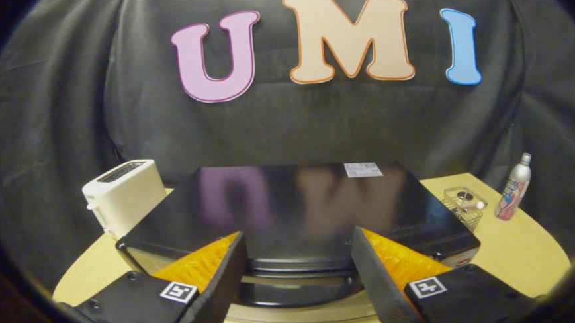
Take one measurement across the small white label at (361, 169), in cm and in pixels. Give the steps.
Physical span ~ 4.7 cm
Edge pixels: (345, 170), (379, 169)
Apparent span = sqrt((379 - 345)**2 + (170 - 169)**2) = 34 px
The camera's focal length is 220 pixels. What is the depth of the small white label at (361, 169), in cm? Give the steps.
Distance from the camera = focal length * physical span / apparent span = 220 * 4.7 / 34 = 30.4 cm
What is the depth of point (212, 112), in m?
0.58
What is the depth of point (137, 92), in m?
0.56
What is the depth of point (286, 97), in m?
0.56
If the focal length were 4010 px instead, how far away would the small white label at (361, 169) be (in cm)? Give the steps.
Distance from the camera = focal length * physical span / apparent span = 4010 * 4.7 / 34 = 554.3 cm
